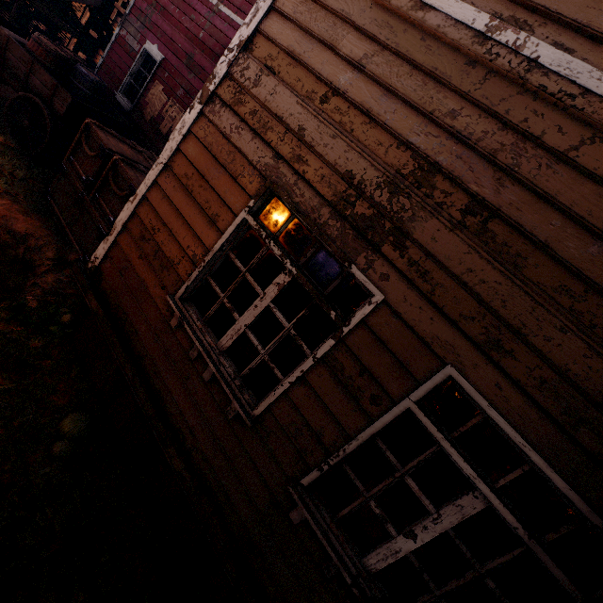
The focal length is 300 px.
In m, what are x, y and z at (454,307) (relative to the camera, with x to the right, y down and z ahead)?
(0.98, 0.04, 1.94)

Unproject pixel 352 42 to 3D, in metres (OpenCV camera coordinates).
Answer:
(0.40, -2.01, 2.34)

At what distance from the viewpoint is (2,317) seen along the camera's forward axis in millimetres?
3613

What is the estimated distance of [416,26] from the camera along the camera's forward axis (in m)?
2.14

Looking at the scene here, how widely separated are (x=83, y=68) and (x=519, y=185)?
9160 millimetres

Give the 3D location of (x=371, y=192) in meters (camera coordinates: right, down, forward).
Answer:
(0.51, -0.80, 2.21)

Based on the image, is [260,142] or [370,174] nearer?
[370,174]

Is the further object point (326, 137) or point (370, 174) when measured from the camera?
point (326, 137)

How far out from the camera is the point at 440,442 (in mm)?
1901

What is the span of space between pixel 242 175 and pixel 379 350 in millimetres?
1939

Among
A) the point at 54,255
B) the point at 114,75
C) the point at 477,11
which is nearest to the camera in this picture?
the point at 477,11

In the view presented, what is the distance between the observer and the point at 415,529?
2.01 metres

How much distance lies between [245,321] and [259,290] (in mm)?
307

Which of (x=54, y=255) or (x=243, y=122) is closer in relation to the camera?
(x=243, y=122)

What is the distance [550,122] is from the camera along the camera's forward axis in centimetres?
178

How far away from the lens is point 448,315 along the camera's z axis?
1946 mm

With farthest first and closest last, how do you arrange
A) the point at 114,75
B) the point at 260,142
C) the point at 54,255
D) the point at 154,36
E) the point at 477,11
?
the point at 114,75 > the point at 154,36 > the point at 54,255 > the point at 260,142 > the point at 477,11

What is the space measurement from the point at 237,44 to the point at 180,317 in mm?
2595

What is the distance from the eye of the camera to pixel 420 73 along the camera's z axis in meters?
2.12

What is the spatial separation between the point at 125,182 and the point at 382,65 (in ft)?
14.0

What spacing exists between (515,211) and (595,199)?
37 centimetres

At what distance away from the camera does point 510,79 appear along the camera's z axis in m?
1.88

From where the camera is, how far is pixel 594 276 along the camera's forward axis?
5.41ft
